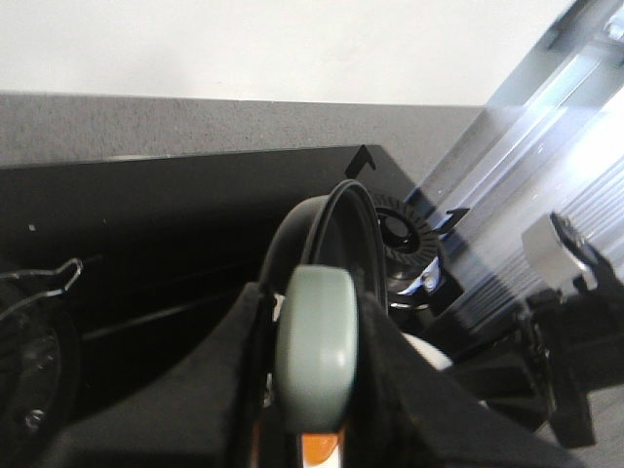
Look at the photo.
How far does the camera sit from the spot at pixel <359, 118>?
~31.2 inches
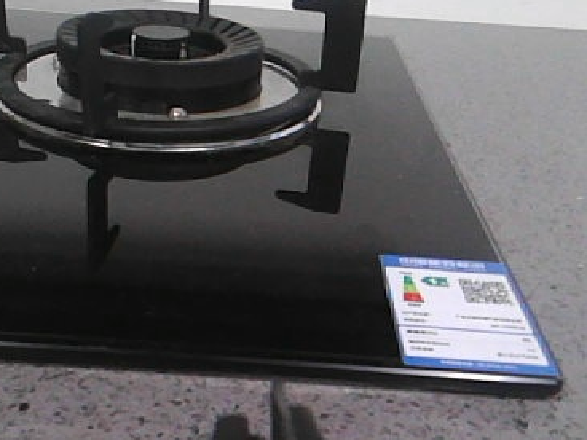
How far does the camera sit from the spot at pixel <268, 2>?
~27.4 inches
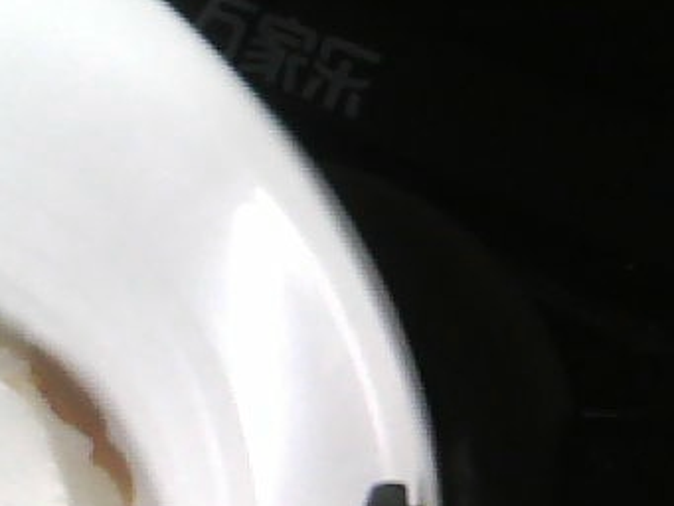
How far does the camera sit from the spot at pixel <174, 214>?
~5.6 inches
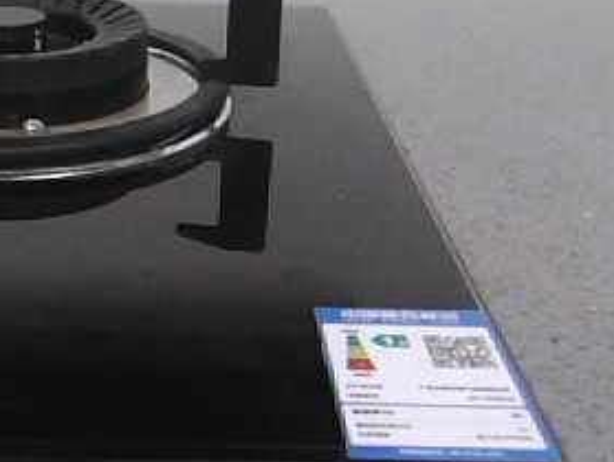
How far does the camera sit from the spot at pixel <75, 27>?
~17.7 inches
